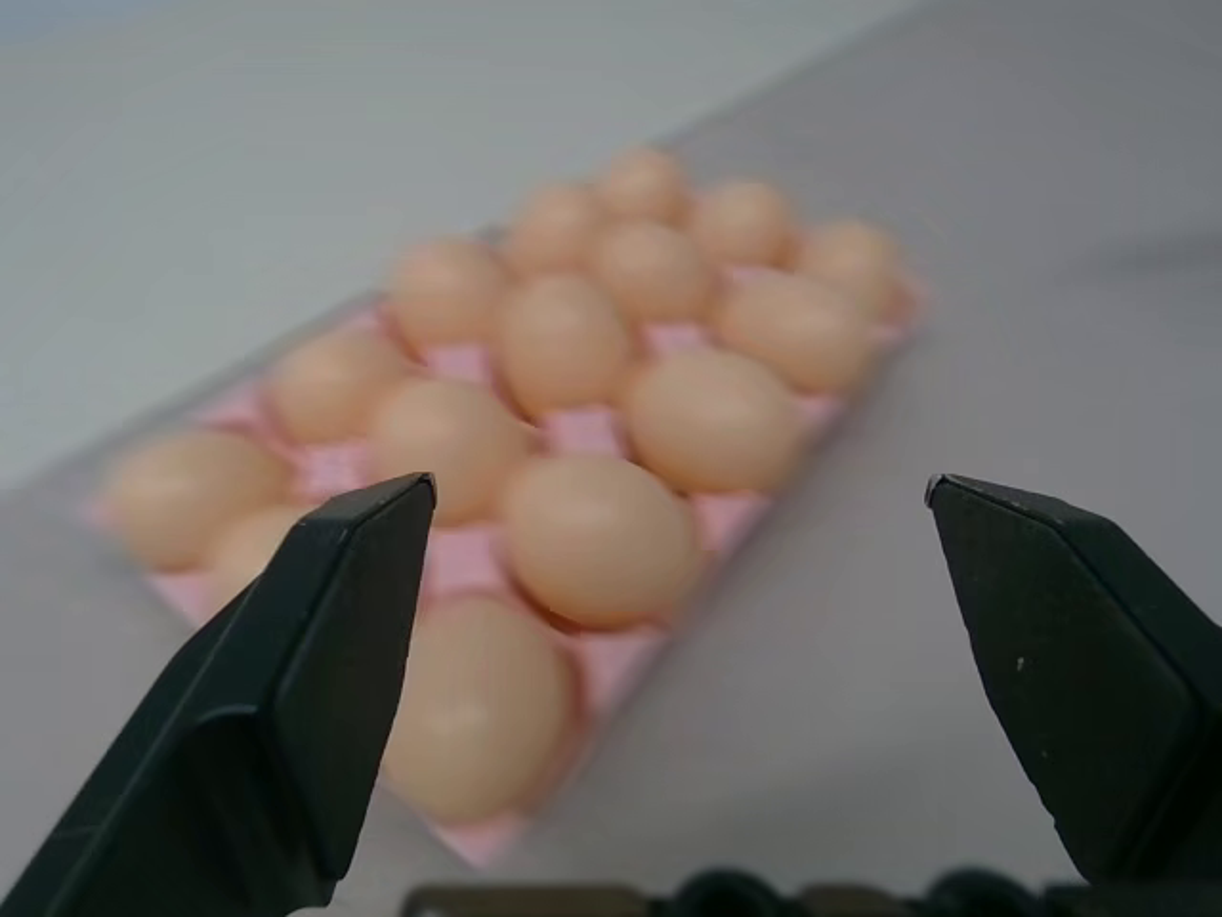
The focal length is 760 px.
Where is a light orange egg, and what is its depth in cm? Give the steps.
Position in the image: (172, 495)
Edges: (121, 540), (252, 440)
Size in pixels = √((252 - 121)² + (540 - 440)²) = 165 px
True size ≈ 3.6 cm
Distance = focal length · true size / size in pixels = 760 · 3.6 / 165 = 16.6 cm
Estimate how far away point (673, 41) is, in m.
0.447
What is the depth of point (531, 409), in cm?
20.0
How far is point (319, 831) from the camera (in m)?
0.066
